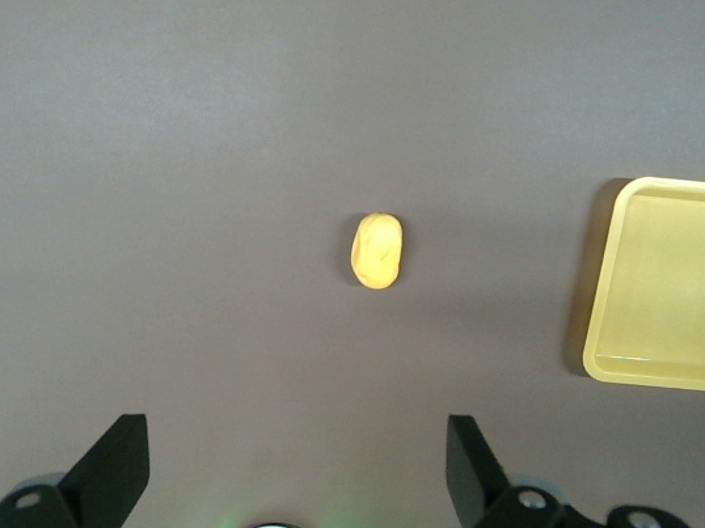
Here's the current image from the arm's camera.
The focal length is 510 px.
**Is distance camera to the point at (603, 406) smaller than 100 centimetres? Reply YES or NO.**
YES

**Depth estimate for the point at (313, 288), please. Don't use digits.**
sixty-three centimetres

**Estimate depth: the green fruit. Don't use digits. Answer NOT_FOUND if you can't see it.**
NOT_FOUND

